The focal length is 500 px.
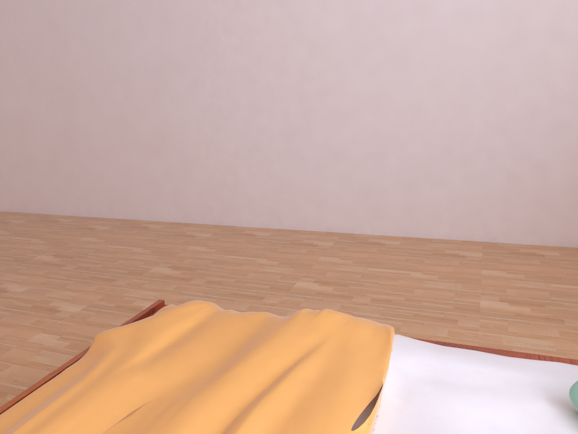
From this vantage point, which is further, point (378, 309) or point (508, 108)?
point (508, 108)

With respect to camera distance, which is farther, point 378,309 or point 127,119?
point 127,119

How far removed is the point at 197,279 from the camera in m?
2.47

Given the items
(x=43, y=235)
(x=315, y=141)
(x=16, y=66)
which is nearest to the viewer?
(x=315, y=141)

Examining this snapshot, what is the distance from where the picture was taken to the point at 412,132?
2818mm

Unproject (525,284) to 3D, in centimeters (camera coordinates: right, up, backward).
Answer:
(105, -30, -223)

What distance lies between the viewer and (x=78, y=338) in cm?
193

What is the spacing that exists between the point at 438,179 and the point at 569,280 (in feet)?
2.84

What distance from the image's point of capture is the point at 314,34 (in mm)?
2878

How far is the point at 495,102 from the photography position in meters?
2.63

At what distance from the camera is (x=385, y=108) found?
2839mm

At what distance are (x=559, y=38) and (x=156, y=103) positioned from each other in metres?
2.40

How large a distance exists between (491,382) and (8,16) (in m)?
4.02

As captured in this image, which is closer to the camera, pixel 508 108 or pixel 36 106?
pixel 508 108

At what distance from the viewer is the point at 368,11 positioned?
108 inches

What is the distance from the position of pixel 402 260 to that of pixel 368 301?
0.54 metres

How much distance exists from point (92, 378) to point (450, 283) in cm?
168

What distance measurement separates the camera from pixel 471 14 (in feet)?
8.42

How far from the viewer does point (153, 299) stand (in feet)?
7.42

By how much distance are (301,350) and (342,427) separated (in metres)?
0.27

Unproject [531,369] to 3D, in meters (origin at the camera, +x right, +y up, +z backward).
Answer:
(0.50, -0.32, -1.04)

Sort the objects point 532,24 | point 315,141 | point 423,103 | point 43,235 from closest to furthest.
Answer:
point 532,24
point 423,103
point 315,141
point 43,235

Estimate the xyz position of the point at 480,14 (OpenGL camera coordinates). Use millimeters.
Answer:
(976, 1028, -2550)
